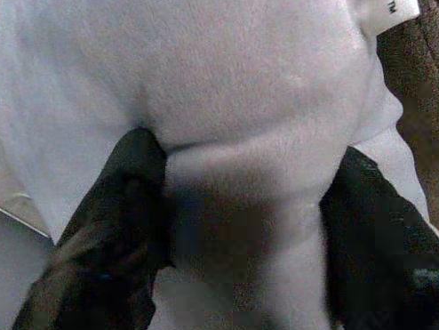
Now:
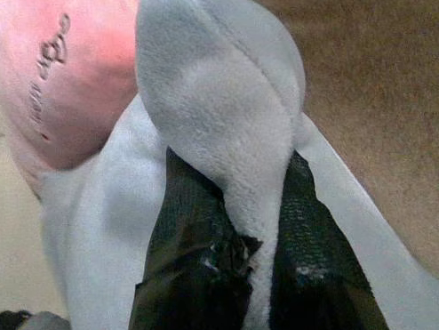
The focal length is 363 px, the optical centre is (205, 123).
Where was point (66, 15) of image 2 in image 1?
out of view
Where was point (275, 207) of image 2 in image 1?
moved
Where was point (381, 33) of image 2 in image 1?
out of view
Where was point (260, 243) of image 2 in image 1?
moved
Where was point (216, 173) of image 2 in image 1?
moved
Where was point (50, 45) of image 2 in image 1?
out of view
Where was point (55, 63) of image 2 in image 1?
out of view
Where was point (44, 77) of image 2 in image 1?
out of view
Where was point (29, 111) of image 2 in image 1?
out of view
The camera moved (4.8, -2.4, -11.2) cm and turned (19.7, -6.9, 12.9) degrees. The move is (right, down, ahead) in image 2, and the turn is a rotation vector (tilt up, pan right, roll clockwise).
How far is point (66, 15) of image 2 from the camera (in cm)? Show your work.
In image 1: out of view, so can't triangulate
Estimated depth ≈ 26.2 cm
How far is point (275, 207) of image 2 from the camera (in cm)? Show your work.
In image 1: it moved, so can't triangulate
Estimated depth ≈ 6.0 cm
